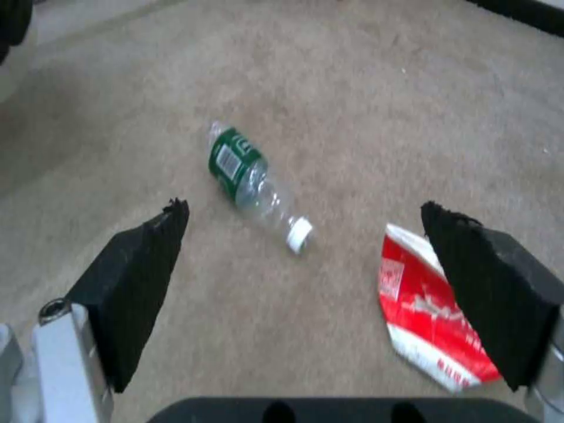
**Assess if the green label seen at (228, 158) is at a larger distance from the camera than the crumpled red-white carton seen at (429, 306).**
Yes

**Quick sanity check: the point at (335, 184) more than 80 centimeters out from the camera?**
No

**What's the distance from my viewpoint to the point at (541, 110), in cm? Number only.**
58.6

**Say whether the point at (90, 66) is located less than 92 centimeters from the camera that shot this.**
Yes

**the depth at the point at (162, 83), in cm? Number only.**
52.6

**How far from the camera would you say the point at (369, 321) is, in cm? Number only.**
31.8

